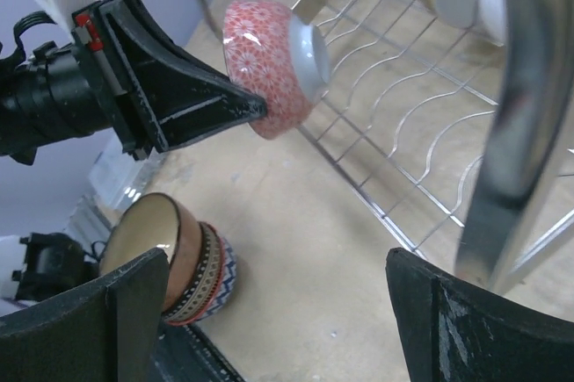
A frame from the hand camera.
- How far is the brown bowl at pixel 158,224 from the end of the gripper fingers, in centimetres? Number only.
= 25.9
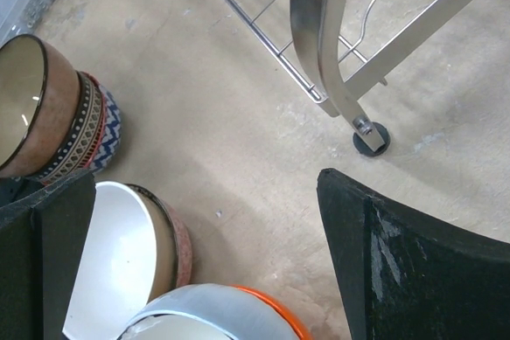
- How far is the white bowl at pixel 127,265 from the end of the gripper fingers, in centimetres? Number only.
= 20.9
